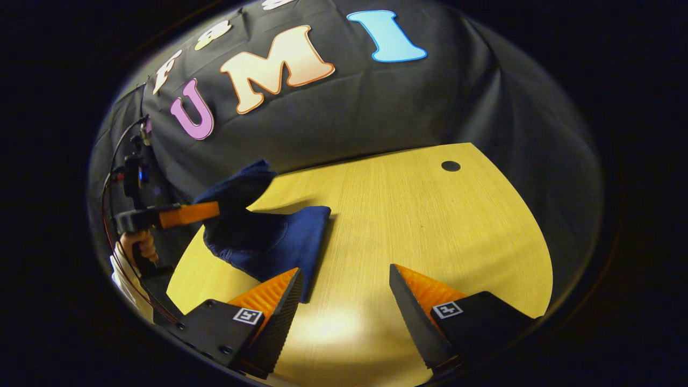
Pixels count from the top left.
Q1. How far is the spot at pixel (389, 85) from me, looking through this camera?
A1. 39.4 cm

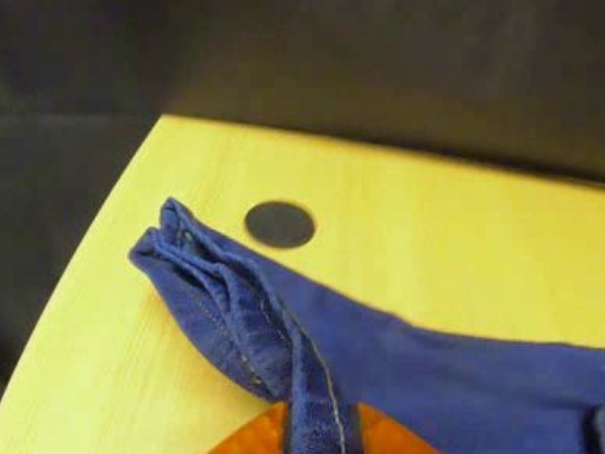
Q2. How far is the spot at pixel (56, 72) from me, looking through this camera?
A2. 39.1 cm

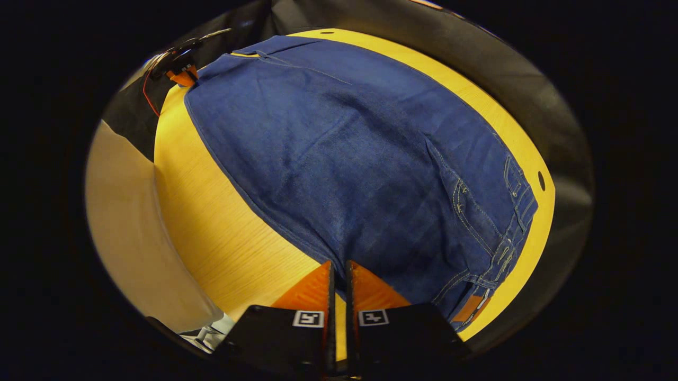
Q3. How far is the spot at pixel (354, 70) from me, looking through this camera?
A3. 19.7 cm

